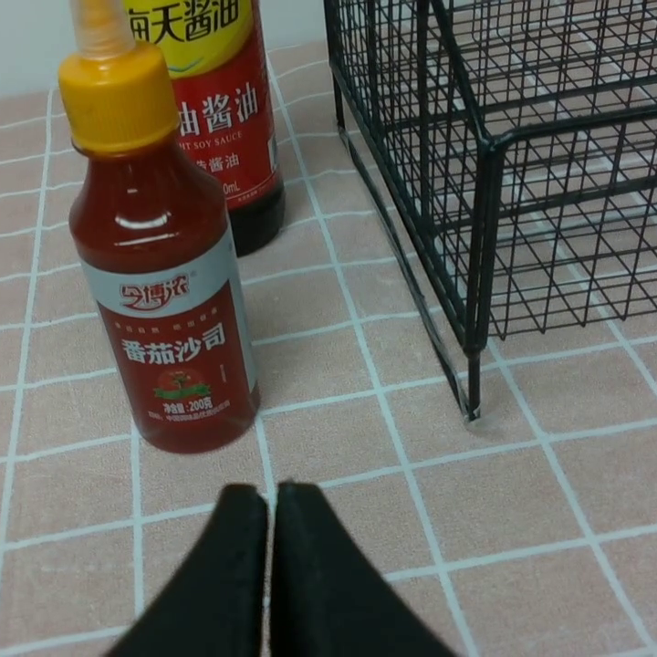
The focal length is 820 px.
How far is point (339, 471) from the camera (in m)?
0.293
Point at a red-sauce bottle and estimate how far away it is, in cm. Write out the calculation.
Pixel: (150, 215)
Edge pixels: (73, 239), (225, 207)
Span in the image = √((225 - 73)² + (239 - 207)²) = 155 px
True span ≈ 4.8 cm
Distance = focal length × true span / span in the image = 820 × 4.8 / 155 = 25.4 cm
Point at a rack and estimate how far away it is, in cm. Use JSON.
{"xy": [526, 108], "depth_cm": 45.9}
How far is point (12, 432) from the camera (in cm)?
32.6
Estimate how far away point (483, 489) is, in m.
0.279
